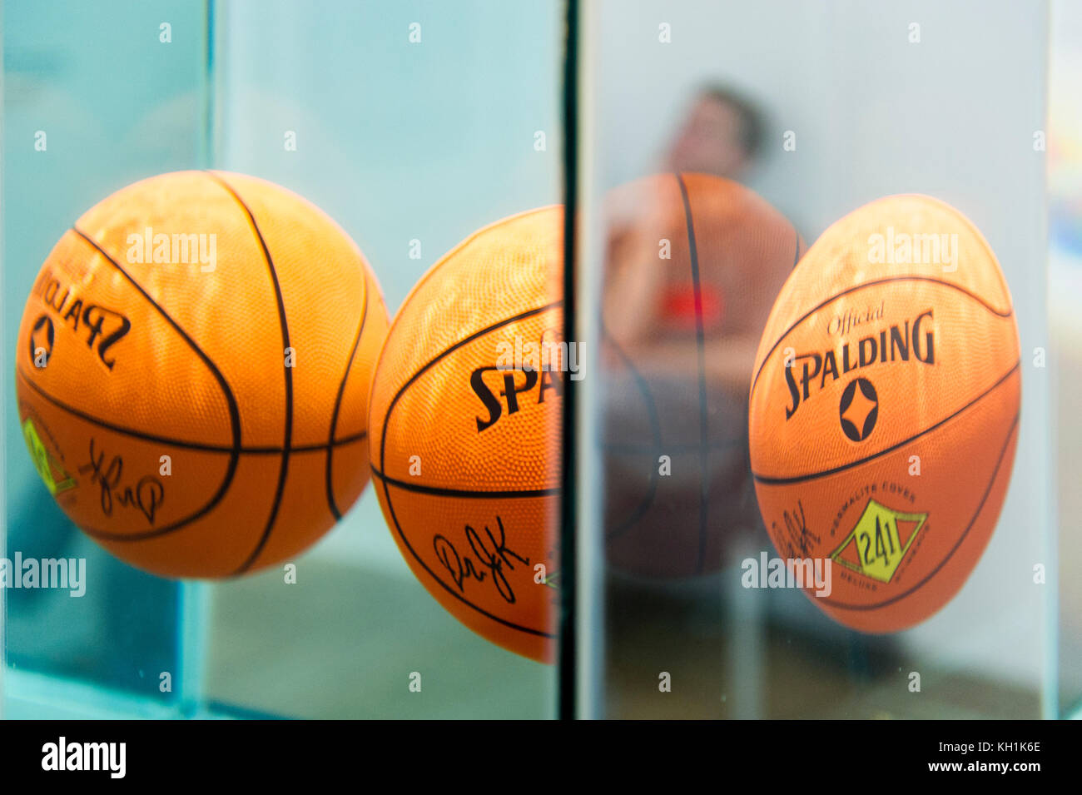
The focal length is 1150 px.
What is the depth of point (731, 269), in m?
0.649
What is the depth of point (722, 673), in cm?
44.6
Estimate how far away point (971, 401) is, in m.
0.589
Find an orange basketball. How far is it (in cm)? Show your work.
Pixel: (479, 430)
Edge pixels: (476, 632), (483, 230)
Span in pixels = sqrt((483 - 476)^2 + (632 - 230)^2) = 402 px
Actual span: about 21.3 cm
Distance = focal length * actual span / span in pixels = 1150 * 21.3 / 402 = 60.9 cm
